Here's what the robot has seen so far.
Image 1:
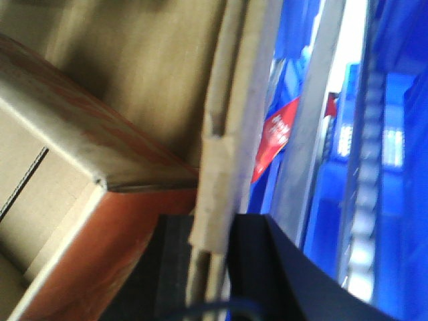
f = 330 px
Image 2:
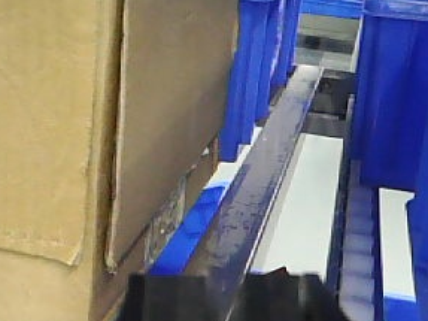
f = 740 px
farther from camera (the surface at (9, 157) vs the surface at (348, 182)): the surface at (348, 182)
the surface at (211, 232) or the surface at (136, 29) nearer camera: the surface at (136, 29)
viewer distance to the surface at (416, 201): 60.4cm
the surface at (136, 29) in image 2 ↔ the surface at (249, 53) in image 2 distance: 32.9cm
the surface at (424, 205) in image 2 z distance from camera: 55.4cm
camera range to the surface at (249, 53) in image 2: 67.6cm
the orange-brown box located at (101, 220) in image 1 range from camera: 13.2cm
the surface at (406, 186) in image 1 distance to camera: 39.0cm
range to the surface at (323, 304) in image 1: 6.7cm
